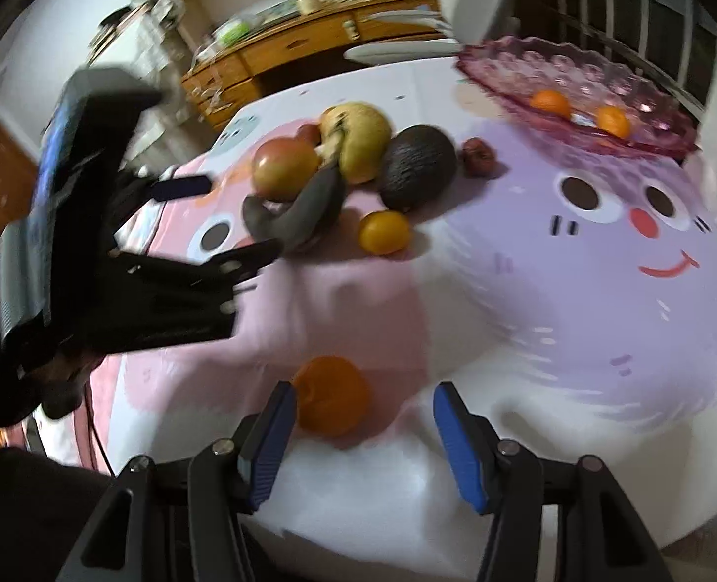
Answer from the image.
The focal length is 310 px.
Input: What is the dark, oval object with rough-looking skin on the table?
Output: It appears to be an avocado.
Input: Using depth, how far is the spot at pixel [581, 421] from the lone orange at [332, 394]? Answer in mm. Number only.
Output: 146
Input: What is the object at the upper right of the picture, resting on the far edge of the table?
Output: It is a pink, translucent bowl with a scalloped rim.
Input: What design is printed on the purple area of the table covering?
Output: A smiling cartoon face
